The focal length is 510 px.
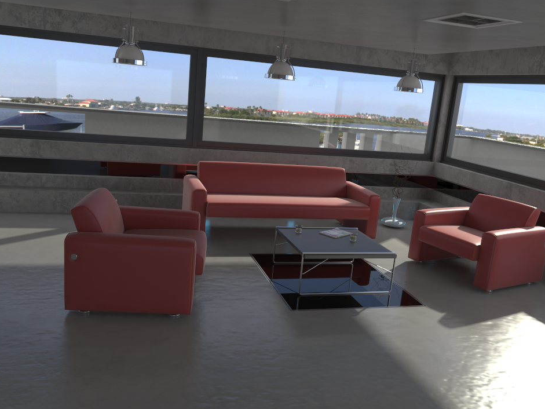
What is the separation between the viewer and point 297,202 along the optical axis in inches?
268

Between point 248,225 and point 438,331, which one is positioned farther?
point 248,225

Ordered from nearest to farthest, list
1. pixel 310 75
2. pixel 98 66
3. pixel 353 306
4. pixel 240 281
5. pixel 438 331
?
pixel 438 331, pixel 353 306, pixel 240 281, pixel 98 66, pixel 310 75

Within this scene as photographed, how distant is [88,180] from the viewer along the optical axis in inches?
296

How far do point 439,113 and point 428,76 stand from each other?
0.67 m

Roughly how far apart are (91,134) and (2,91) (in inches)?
50.7

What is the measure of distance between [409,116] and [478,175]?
64.3 inches

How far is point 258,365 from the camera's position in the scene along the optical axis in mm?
3689

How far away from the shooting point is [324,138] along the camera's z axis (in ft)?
28.0

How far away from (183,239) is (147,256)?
1.05 feet

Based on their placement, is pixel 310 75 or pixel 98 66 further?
pixel 310 75

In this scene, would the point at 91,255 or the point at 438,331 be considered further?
the point at 438,331

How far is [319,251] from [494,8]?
2.59m

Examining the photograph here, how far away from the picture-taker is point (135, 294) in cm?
419

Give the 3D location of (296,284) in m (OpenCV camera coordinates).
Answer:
(0.25, 0.83, 5.32)

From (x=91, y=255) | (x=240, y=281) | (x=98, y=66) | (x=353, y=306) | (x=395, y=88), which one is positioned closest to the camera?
(x=91, y=255)

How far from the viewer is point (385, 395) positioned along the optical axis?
11.3 feet

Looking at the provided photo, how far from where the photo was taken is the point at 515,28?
4.45 m

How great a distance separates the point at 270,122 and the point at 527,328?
4.89m

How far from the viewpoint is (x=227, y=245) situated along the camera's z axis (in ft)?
21.1

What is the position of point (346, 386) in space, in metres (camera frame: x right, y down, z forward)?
(0.51, 1.25, 3.53)

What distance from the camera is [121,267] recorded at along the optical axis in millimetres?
4131

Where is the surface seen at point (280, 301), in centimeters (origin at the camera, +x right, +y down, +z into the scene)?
(8, 92, 485)
